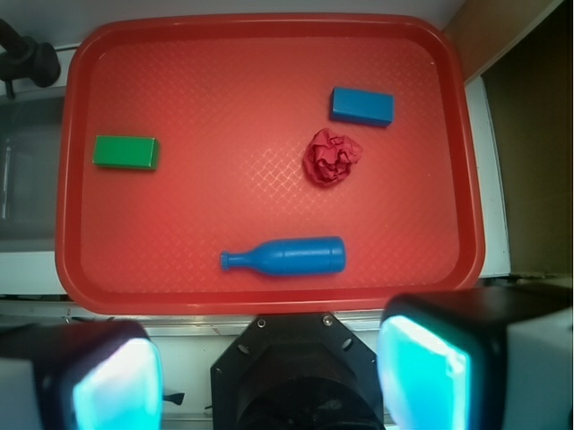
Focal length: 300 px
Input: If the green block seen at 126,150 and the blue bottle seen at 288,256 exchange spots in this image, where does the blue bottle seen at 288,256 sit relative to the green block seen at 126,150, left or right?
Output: left
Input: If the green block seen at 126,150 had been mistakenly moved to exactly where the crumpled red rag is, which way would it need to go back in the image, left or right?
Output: left
